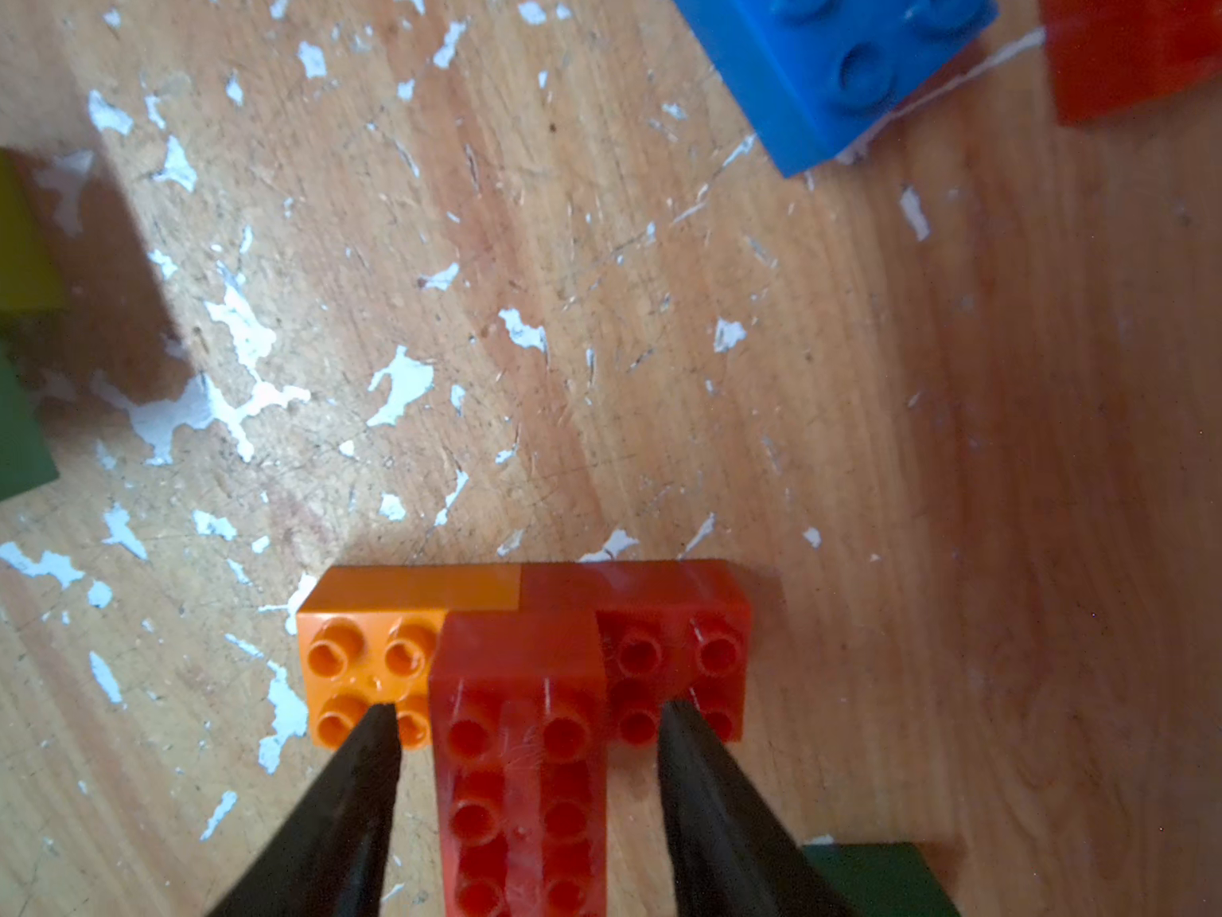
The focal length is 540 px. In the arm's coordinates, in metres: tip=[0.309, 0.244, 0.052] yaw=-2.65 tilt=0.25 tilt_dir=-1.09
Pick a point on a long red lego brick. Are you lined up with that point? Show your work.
Long red lego brick: pixel (519, 756)
Going straight down, the gripper lands at: (535, 734)
Error right in the image ≈ -0.002 m
Error up in the image ≈ -0.004 m
Image right, in the arm's axes = (cos(yaw), sin(yaw)) = (cos(-2.65), sin(-2.65)) = (-0.882, -0.472)
Image up, in the arm's axes = (-sin(yaw), cos(yaw)) = (0.472, -0.882)
Move = error right · image right + error up · image up = -0.002 · (-0.882, -0.472) + (-0.004) · (0.472, -0.882) = (0.000, 0.004) m
New position = tip + move = (0.309, 0.244) + (0.000, 0.004) = (0.309, 0.248) m
Distance to move = √(0.000² + 0.004²) = 0.004 m
Lined up (within 0.02 m)? 0.004 < 0.02, so yes
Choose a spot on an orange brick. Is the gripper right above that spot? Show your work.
Orange brick: pixel (362, 664)
Going straight down, the gripper lands at: (535, 734)
Error right in the image ≈ -0.037 m
Error up in the image ≈ -0.001 m
Image right, in the arm's axes = (cos(yaw), sin(yaw)) = (cos(-2.65), sin(-2.65)) = (-0.882, -0.472)
Image up, in the arm's axes = (-sin(yaw), cos(yaw)) = (0.472, -0.882)
Move = error right · image right + error up · image up = -0.037 · (-0.882, -0.472) + (-0.001) · (0.472, -0.882) = (0.032, 0.018) m
New position = tip + move = (0.309, 0.244) + (0.032, 0.018) = (0.341, 0.262) m
Distance to move = √(0.032² + 0.018²) = 0.037 m
Lined up (within 0.02 m)? 0.037 ≥ 0.02, so no
